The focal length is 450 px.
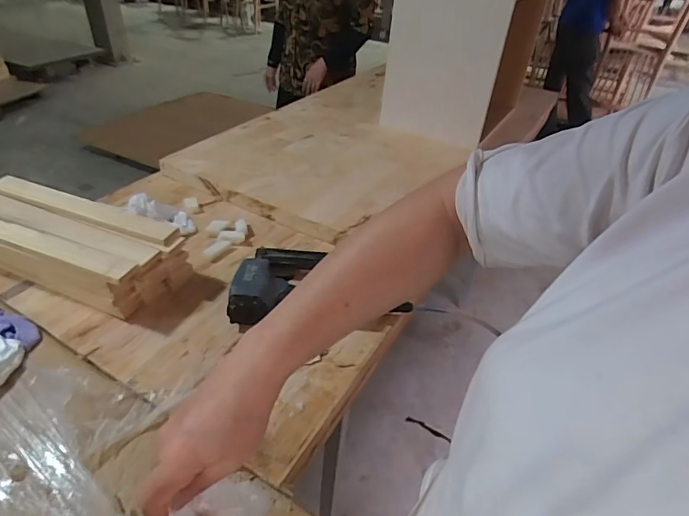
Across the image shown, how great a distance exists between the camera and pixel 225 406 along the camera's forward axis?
1.027 ft

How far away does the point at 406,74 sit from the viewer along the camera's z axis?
3.989ft

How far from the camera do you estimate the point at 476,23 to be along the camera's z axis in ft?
3.822

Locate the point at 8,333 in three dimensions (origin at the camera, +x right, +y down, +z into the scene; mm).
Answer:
(-461, 103, 607)

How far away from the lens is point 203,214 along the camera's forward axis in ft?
2.984

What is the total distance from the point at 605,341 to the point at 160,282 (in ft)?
2.023

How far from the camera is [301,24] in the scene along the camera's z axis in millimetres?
1761

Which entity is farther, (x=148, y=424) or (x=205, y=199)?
(x=205, y=199)

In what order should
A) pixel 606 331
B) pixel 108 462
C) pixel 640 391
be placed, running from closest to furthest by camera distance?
pixel 640 391 → pixel 606 331 → pixel 108 462

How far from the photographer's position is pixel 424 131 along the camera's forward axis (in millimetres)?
1273

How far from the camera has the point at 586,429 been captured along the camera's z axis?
21.0 cm

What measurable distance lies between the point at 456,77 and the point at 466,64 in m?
0.040

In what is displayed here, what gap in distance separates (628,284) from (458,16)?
3.639 ft

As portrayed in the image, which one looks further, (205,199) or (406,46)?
(406,46)

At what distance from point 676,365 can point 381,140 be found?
1.042 metres

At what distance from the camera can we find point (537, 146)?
321 millimetres

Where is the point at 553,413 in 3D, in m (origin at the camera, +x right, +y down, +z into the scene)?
(0.104, 0.078, 0.228)

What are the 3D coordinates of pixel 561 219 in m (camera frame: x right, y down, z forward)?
(0.136, -0.024, 0.291)

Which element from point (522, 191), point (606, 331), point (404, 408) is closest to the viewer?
point (606, 331)

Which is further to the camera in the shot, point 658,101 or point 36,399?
point 36,399

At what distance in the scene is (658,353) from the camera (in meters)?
0.203

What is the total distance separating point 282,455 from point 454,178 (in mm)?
361

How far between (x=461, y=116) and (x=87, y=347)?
1108mm
